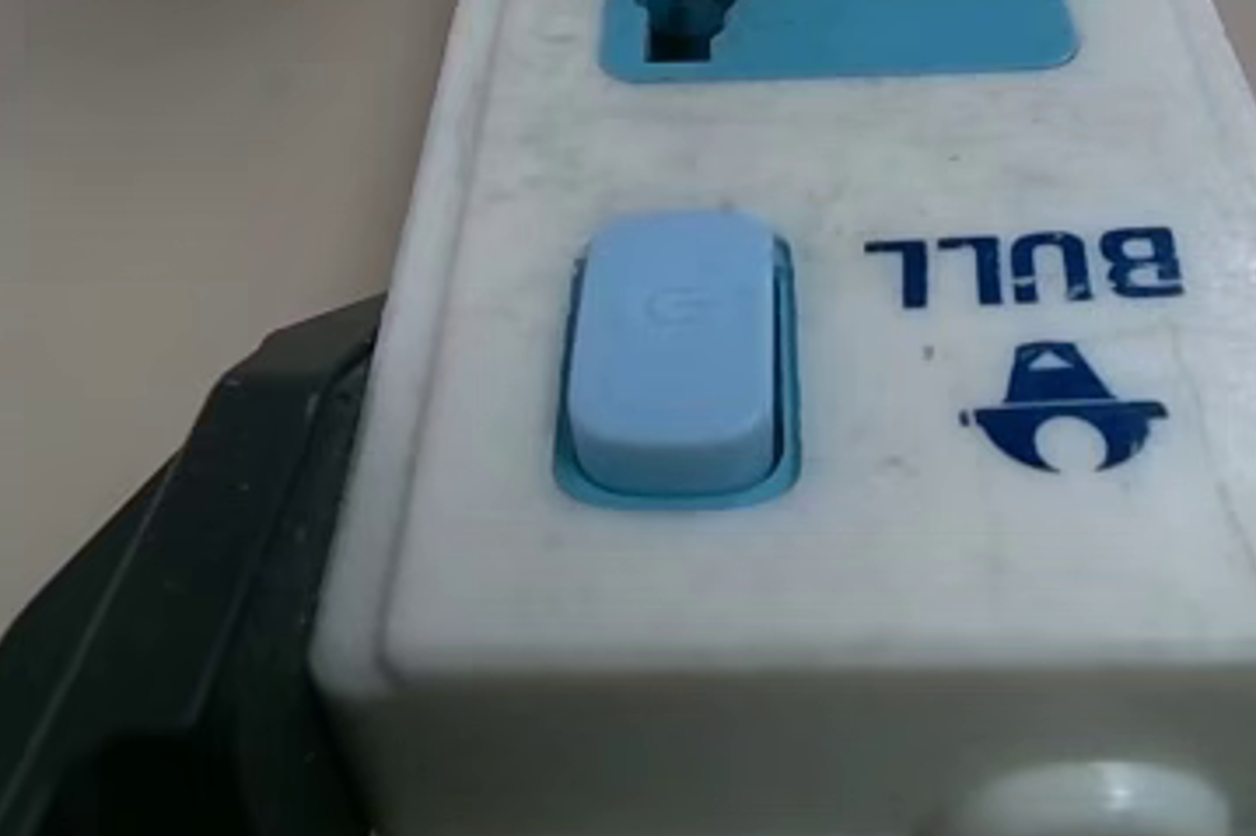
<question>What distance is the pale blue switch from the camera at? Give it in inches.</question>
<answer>Roughly 2.8 inches.</answer>
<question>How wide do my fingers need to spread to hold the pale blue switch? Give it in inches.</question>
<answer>Roughly 0.4 inches.</answer>
